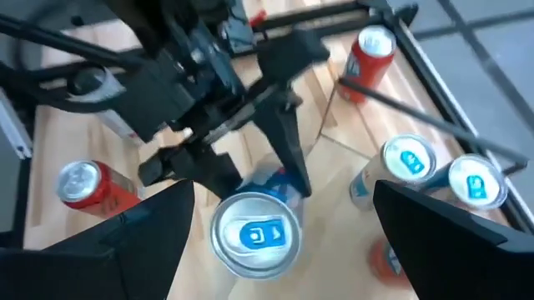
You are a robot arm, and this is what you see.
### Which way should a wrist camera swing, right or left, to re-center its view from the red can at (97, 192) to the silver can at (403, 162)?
Right.

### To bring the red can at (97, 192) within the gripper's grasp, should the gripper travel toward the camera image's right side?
No.

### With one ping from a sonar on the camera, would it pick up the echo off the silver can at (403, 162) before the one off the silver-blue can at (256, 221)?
No.

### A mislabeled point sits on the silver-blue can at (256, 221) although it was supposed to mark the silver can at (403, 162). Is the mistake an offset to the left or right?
Left.

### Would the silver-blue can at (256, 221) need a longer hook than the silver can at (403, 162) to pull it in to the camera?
No.

